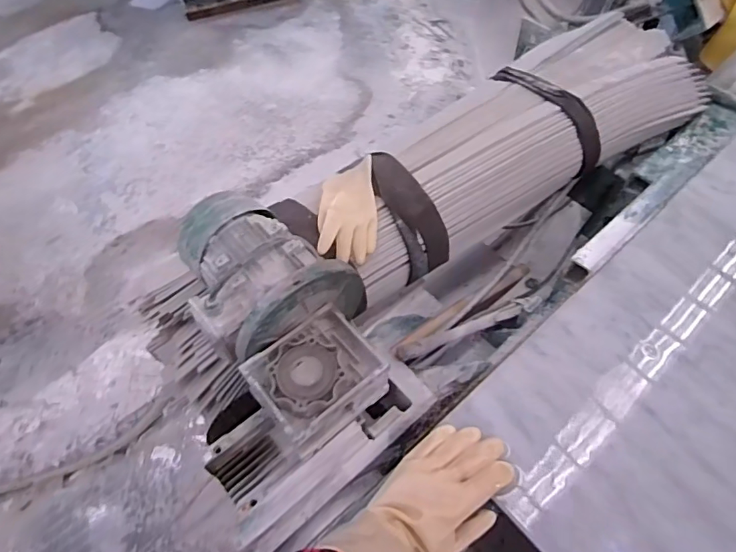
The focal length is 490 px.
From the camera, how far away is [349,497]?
638 mm

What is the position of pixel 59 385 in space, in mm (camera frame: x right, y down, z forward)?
(-883, 313, 1443)

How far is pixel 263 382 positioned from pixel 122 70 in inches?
86.80

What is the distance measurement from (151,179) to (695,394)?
6.288 feet

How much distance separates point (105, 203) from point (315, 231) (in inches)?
53.71

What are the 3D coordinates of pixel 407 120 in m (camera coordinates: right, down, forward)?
(0.171, -0.670, 2.105)

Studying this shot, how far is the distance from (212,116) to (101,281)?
881 mm

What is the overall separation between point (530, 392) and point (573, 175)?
587mm

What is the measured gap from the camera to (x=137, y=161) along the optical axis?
2020mm

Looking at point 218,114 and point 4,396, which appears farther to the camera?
point 218,114

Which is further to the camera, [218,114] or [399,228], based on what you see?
[218,114]

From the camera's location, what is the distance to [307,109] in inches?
86.48

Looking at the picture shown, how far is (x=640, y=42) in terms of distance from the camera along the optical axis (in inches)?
42.39

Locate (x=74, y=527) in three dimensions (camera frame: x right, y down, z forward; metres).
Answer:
(-0.724, 0.619, 1.245)

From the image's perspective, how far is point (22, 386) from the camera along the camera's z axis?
1.47 metres

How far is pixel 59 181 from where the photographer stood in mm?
1926

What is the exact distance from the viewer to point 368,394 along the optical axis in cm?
63.1

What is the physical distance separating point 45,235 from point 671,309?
192.8cm

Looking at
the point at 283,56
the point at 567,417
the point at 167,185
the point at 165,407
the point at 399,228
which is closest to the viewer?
the point at 567,417

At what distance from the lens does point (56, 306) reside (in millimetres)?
1625

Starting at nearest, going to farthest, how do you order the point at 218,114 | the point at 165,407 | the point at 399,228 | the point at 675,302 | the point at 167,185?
the point at 675,302
the point at 399,228
the point at 165,407
the point at 167,185
the point at 218,114

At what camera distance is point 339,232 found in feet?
2.91

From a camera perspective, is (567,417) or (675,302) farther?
(675,302)
